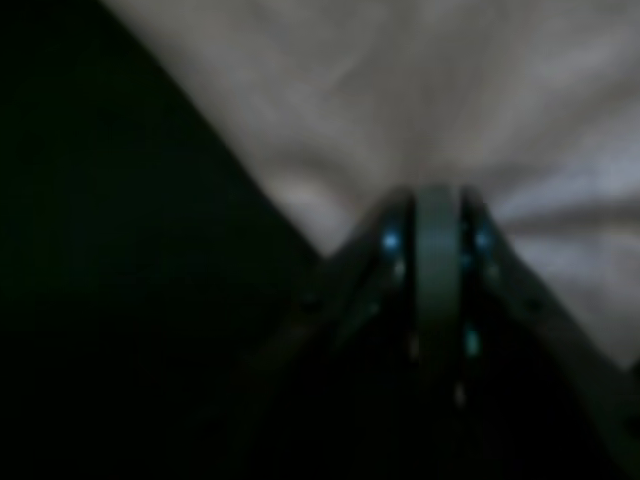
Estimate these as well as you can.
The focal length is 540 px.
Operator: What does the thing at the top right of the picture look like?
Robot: greyish, creased cloth
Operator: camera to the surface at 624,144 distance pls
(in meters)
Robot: 0.13 meters
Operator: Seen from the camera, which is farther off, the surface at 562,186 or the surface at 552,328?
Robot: The surface at 562,186
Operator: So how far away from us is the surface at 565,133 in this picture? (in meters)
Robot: 0.13 meters
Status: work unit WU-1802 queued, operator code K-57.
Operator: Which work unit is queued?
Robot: WU-1802
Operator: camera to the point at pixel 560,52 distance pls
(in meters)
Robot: 0.13 meters
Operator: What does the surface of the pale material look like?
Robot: soft wrinkles or folds
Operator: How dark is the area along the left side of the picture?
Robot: almost completely black
